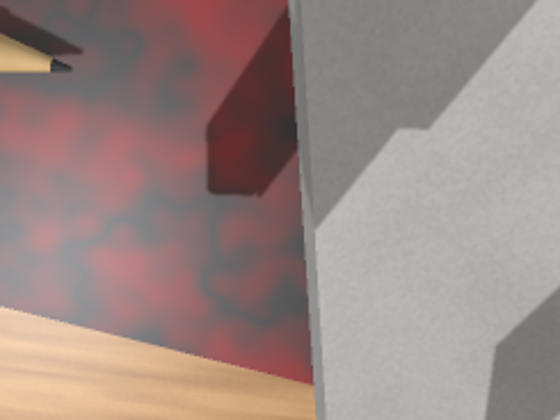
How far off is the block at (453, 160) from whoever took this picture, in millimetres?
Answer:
96 millimetres.
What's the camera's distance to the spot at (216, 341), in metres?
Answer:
0.15 metres.
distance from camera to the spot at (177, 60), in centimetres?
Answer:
13 centimetres.
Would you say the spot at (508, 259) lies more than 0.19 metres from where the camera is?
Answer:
No.
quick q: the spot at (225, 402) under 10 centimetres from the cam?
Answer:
No.
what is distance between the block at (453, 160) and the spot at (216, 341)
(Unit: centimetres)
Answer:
7 centimetres.
